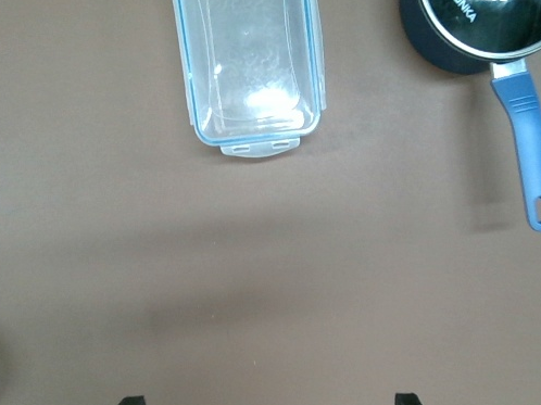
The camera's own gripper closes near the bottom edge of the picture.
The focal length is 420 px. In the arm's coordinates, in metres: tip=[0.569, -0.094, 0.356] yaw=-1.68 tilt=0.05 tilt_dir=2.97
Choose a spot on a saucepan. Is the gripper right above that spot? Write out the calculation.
Saucepan: at (498, 25)
Going straight down, the gripper lands at: (288, 250)
Offset right in the picture ≈ 0.210 m
Offset up in the picture ≈ 0.235 m
Picture right, in the arm's axes = (cos(yaw), sin(yaw)) = (cos(-1.68), sin(-1.68)) = (-0.109, -0.994)
Picture up, in the arm's axes = (-sin(yaw), cos(yaw)) = (0.994, -0.109)
Move = offset right × picture right + offset up × picture up = 0.210 × (-0.109, -0.994) + 0.235 × (0.994, -0.109) = (0.211, -0.234) m
Goal = tip + move = (0.569, -0.094) + (0.211, -0.234) = (0.780, -0.328) m
Length of the move = √(0.211² + (-0.234)²) = 0.315 m
Lined up (within 0.02 m)? 0.315 ≥ 0.02, so no
